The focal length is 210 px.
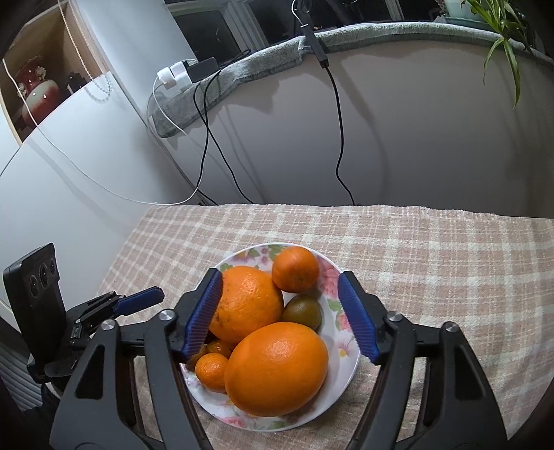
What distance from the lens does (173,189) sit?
57.1 centimetres

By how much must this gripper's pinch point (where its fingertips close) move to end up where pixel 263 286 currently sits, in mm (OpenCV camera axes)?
(-13, 16, 31)

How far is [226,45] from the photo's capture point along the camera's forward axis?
29.00 inches

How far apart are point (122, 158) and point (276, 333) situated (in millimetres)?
545

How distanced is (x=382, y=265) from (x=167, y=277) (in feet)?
0.972

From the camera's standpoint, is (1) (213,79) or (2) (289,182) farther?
(2) (289,182)

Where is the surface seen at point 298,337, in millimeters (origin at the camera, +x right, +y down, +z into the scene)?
(12, 72, 115)

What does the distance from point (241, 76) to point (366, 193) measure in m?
0.318

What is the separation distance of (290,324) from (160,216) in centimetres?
41.5

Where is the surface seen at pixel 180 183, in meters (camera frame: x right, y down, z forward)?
(-0.298, -0.107, 0.592)

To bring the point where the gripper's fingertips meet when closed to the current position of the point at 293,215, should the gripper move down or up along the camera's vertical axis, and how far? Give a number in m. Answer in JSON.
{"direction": "up", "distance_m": 0.041}

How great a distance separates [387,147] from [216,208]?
30.9 centimetres

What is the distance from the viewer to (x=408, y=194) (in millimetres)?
360

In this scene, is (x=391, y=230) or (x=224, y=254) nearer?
(x=391, y=230)

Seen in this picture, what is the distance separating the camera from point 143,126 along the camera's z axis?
17.97 inches

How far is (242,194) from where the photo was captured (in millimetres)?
566

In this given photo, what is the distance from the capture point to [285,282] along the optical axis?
0.159 metres

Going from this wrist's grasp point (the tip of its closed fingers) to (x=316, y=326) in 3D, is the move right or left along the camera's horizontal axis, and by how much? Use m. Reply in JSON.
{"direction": "right", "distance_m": 0.029}

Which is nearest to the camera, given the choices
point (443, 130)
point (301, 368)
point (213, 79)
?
point (301, 368)

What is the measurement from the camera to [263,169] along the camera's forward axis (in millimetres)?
463

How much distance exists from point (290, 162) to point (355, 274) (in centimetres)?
28.9

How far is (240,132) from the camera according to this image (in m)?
0.401

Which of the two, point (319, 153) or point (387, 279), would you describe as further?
point (319, 153)

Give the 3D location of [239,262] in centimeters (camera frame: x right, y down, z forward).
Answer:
(-4.1, 4.6, 21.8)

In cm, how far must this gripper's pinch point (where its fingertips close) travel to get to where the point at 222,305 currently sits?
5.8

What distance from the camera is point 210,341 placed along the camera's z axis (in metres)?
0.171

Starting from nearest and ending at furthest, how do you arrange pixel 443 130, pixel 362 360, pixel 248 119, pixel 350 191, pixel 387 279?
1. pixel 362 360
2. pixel 387 279
3. pixel 443 130
4. pixel 248 119
5. pixel 350 191
